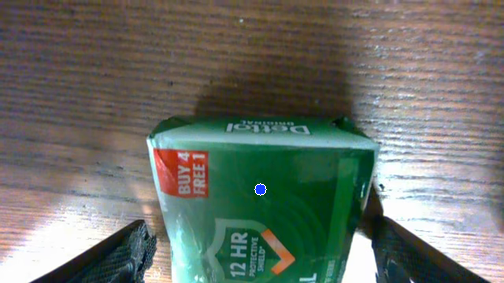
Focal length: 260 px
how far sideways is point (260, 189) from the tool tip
0.1 inches to the right
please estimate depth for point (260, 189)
2.3 inches
